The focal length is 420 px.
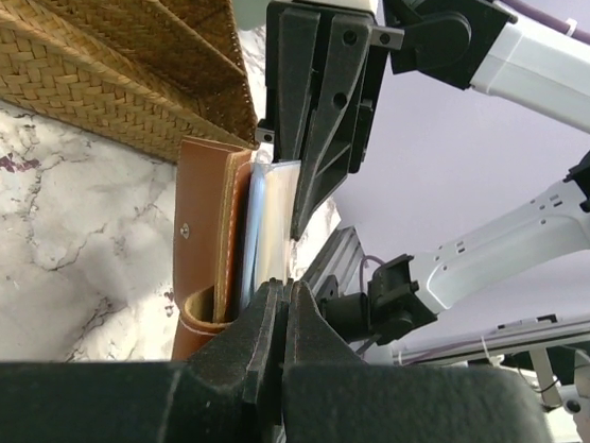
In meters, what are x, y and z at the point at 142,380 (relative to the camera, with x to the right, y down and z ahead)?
(-0.012, 0.013, 0.032)

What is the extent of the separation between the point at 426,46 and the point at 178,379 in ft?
1.02

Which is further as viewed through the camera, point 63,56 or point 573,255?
point 573,255

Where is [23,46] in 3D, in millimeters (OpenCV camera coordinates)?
(-126, -81, 198)

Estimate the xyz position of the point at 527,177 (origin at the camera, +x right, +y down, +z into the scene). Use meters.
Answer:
(0.406, -0.076, 0.715)

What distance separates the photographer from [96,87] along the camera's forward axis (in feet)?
0.78

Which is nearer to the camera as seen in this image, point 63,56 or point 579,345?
point 63,56

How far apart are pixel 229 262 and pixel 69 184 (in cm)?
17.6

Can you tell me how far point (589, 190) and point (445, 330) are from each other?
51.6cm

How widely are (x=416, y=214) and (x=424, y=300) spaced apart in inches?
13.71

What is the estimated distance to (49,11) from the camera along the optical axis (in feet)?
0.93

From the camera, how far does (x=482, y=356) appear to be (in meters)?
0.79

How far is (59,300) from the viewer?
23.1cm

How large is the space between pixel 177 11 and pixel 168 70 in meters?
0.09

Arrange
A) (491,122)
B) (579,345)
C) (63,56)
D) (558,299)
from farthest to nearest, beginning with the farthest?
1. (579,345)
2. (558,299)
3. (491,122)
4. (63,56)

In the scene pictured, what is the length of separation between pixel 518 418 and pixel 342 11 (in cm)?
24.4

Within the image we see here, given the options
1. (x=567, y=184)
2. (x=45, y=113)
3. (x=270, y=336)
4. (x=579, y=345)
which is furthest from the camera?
(x=579, y=345)

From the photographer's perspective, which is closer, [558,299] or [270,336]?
[270,336]

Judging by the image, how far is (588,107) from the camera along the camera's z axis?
0.32 m

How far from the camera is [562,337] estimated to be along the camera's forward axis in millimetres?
740

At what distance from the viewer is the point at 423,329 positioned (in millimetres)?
853

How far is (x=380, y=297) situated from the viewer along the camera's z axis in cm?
49.5

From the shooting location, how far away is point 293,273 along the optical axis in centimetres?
52.6
